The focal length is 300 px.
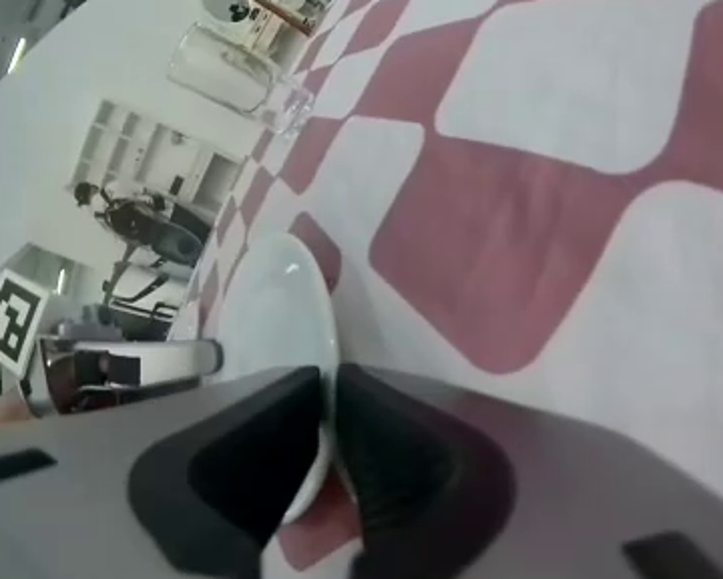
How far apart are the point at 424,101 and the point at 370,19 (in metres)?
0.17

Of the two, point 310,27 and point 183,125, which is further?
point 183,125

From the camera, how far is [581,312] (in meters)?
0.07

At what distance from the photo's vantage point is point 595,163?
0.224ft

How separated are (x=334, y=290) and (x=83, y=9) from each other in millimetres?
4182

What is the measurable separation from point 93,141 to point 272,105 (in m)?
3.65

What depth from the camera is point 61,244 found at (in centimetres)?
261.8

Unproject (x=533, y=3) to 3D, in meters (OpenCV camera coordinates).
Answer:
(0.077, -0.113, 0.083)

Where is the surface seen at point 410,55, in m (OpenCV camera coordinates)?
(0.033, -0.134, 0.143)

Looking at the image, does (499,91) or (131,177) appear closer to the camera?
(499,91)

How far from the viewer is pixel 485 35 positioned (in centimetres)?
10.3

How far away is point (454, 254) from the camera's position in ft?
0.33

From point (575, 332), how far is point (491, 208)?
0.05 m

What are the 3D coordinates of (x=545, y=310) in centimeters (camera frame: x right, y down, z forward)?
(4.8, 0.7, 7.6)

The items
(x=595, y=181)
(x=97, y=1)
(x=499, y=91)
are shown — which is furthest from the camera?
(x=97, y=1)

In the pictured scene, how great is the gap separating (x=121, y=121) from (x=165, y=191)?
37.06 inches

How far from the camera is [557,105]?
7.7 cm

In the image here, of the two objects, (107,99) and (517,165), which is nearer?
(517,165)

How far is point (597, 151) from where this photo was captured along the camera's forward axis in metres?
0.07

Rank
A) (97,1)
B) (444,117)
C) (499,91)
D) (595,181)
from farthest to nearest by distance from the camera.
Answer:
(97,1), (444,117), (499,91), (595,181)

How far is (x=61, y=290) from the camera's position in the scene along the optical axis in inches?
157.79

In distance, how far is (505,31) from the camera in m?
0.09

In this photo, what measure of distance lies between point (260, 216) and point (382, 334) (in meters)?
0.21
